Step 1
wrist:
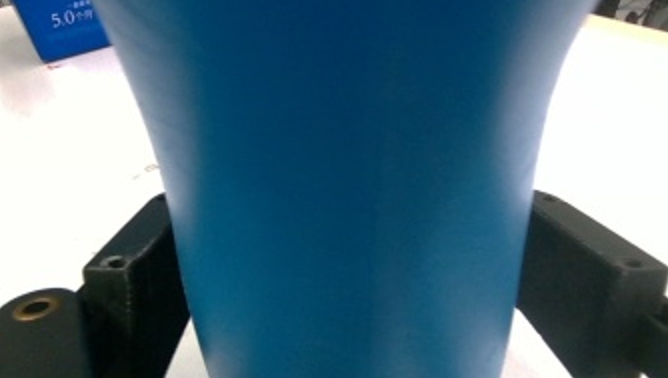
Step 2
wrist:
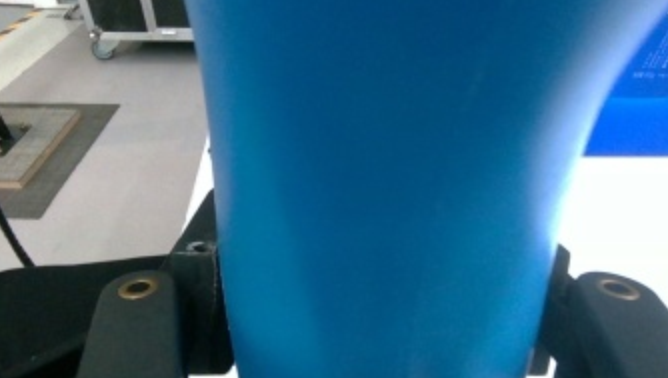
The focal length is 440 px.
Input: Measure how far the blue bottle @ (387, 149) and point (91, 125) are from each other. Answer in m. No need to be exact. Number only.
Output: 1.71
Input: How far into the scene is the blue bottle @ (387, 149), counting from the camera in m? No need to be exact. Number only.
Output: 0.05
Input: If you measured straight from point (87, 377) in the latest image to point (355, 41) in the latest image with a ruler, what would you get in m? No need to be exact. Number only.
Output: 0.05
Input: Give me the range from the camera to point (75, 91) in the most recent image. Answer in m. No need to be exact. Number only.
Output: 1.68
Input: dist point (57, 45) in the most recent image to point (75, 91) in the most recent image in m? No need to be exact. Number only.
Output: 0.55
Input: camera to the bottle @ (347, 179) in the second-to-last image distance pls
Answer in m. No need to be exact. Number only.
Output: 0.06
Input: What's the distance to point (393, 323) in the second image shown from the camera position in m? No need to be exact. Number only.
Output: 0.06
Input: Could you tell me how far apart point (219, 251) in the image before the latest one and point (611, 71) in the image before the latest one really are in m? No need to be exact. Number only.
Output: 0.32
